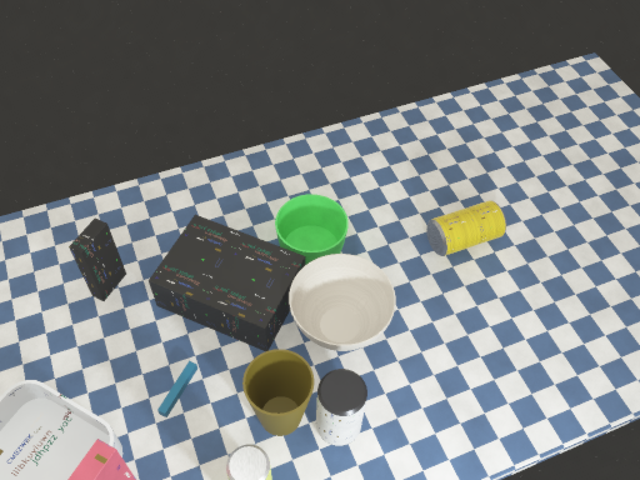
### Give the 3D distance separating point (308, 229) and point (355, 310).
18.3 centimeters

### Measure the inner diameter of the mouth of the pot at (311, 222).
11.4 centimeters

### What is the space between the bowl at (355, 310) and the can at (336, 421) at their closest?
5.0 centimeters

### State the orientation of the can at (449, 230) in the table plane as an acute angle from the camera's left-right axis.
22 degrees

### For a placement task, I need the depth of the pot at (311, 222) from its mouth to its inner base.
7.2 centimeters

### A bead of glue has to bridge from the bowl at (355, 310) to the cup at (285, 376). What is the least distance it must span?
5.2 centimeters

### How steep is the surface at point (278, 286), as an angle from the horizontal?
1 degree

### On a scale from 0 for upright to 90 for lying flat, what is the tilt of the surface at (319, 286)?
33 degrees

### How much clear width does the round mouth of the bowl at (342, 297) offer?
15.6 centimeters

